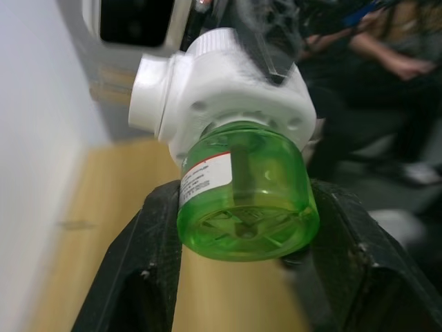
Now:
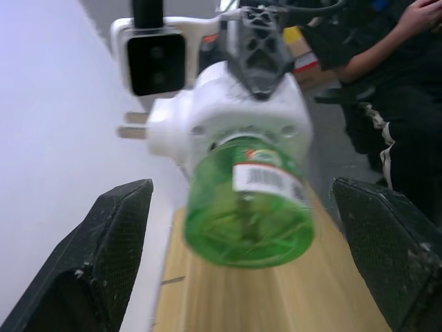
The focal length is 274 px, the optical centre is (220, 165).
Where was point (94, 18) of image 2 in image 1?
out of view
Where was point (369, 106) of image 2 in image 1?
hidden
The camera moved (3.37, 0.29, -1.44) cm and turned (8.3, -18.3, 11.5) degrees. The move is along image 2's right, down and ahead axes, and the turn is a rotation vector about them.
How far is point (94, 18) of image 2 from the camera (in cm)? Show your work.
Same point in image 1: out of view, so can't triangulate
Depth ≈ 57.0 cm
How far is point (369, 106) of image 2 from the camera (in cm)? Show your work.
Same point in image 1: hidden, so can't triangulate
Depth ≈ 93.5 cm
